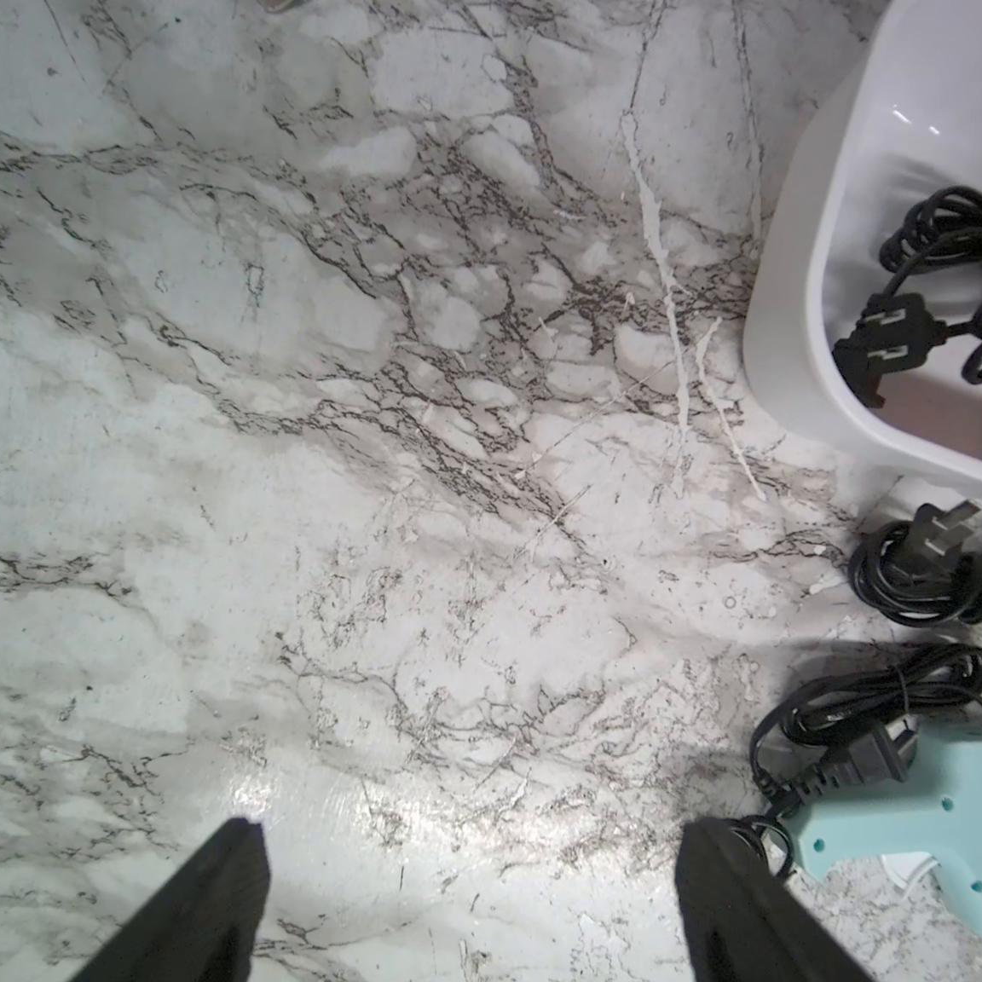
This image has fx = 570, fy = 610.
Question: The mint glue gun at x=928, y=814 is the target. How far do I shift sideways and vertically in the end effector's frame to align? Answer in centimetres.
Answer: Right by 19.7 centimeters, down by 12.4 centimeters.

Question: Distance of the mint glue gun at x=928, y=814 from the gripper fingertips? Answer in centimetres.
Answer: 25.3 centimeters.

